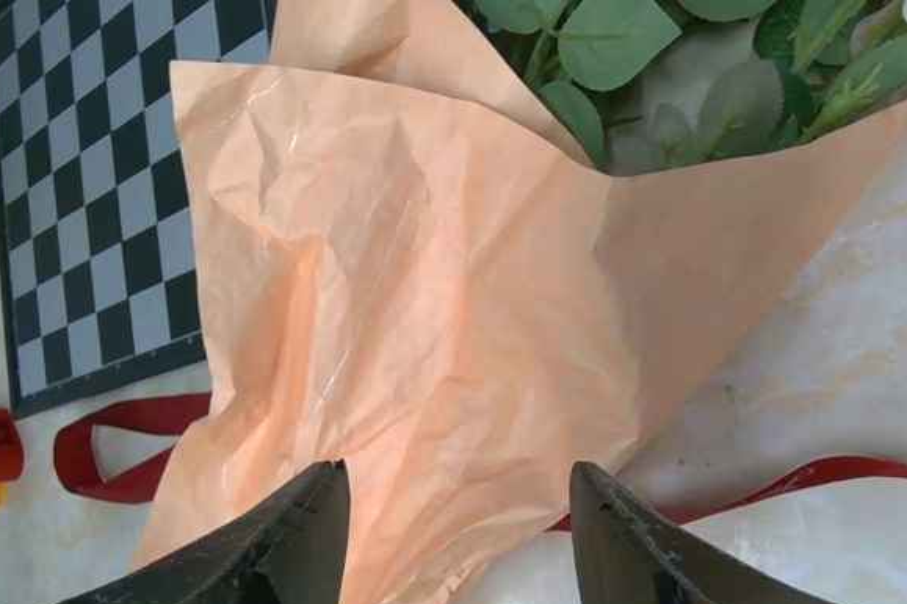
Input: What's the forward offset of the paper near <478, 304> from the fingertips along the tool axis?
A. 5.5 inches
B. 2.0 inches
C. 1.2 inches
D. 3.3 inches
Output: D. 3.3 inches
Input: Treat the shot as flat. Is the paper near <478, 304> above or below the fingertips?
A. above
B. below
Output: A. above
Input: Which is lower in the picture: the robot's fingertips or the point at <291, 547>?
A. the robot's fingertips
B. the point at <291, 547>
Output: B. the point at <291, 547>
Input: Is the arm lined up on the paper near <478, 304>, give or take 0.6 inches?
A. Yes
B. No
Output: B. No
